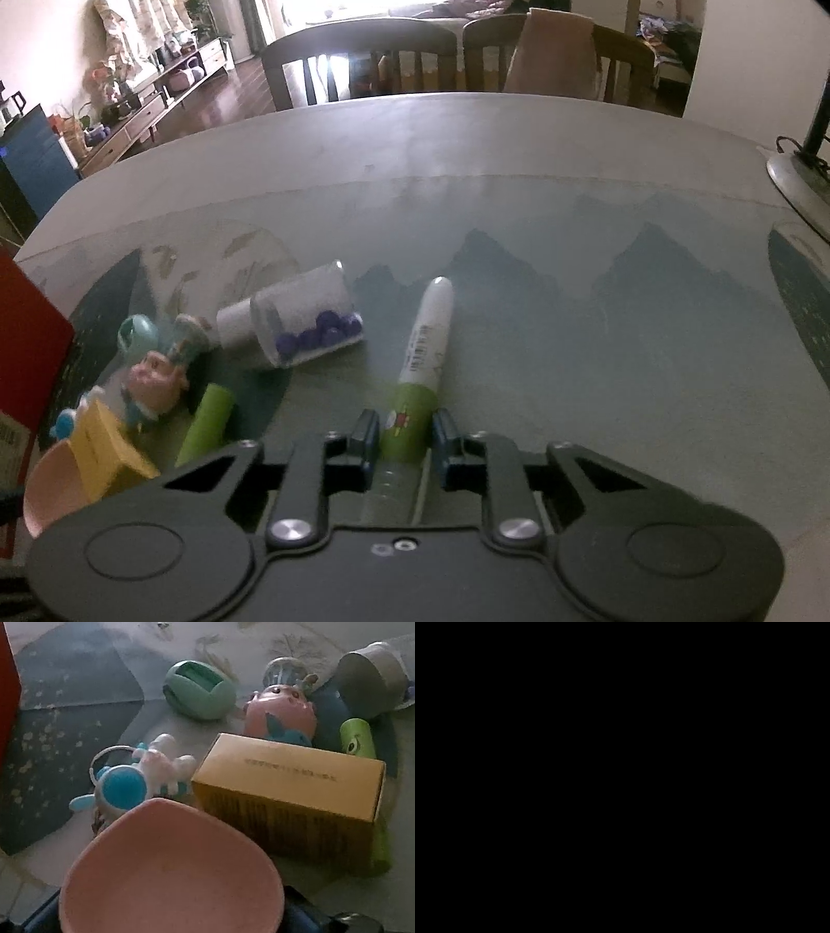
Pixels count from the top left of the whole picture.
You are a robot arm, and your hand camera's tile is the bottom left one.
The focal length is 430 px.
Input: What width must the gripper clear to close on the mint-green oval plastic case at (199, 690)? Give it in mm. Number only.
Output: 39
Input: Estimate the distance from the camera to the mint-green oval plastic case at (199, 690). Give it in mm. Number only.
Output: 211
